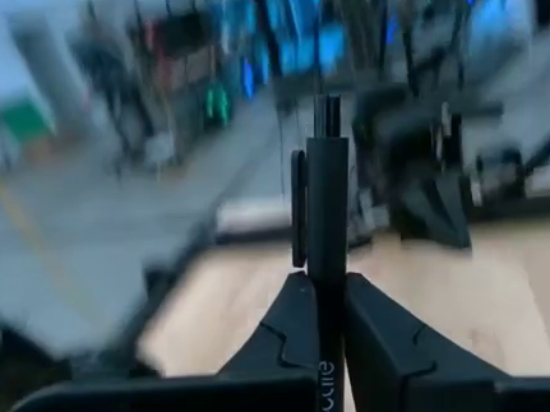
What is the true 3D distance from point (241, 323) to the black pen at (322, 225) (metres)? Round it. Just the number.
0.5

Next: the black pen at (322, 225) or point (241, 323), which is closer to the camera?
black pen at (322, 225)

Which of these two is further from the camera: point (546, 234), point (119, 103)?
point (119, 103)

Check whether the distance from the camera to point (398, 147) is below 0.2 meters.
no

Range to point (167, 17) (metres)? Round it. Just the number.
4.4

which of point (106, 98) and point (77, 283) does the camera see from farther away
point (106, 98)

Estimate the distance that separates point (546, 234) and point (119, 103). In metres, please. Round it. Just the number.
4.3

